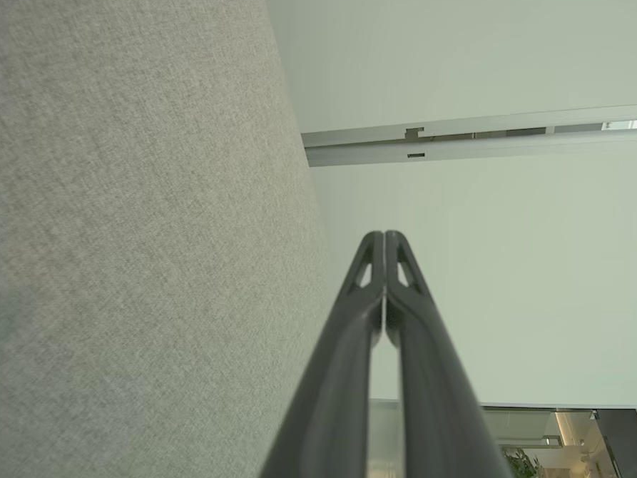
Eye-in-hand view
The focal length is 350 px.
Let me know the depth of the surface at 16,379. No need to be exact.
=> 0.14m
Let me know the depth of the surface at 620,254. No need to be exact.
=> 0.70m
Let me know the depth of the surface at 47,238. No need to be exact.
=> 0.15m
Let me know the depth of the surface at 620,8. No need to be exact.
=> 0.45m
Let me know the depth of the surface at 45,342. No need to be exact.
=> 0.14m
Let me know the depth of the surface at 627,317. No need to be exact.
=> 0.79m
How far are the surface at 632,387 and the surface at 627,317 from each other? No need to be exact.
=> 0.32m
